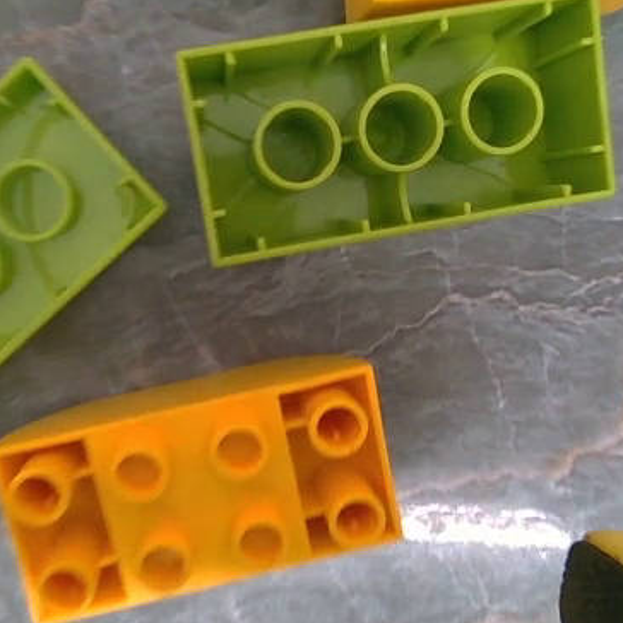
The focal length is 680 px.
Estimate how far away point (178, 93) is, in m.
0.12
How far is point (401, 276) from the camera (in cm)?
12.7
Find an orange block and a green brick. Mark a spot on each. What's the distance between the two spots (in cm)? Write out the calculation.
Orange block: pixel (148, 495), depth: about 10.5 cm
Green brick: pixel (498, 105), depth: about 11.1 cm
Gap across the image: about 8.5 cm
Depth gap = 11.1 - 10.5 = 0.6 cm
Straight-line distance = sqrt(gap across the image^2 + depth gap^2) = sqrt(8.5^2 + 0.6^2) = 8.5 cm
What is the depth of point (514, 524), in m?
0.14
